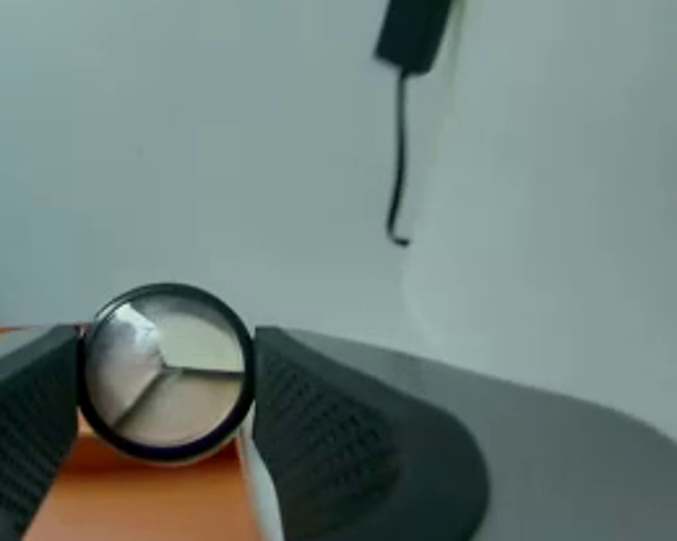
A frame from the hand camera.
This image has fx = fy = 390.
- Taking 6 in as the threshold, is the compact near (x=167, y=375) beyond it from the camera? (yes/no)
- no
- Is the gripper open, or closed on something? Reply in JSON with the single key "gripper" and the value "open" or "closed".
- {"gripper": "closed"}
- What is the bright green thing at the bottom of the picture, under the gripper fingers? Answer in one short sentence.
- The thing at the bottom is orange, not green, and it looks like a box or tray.
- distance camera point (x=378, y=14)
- 11.2 in
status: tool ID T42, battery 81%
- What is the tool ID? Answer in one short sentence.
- The tool ID is T42.
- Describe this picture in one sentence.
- Two dark gripper fingers hold a round, dark-rimmed object divided into three sections, with something orange below it and a dark object with a thin hooked end on a pale surface beyond.
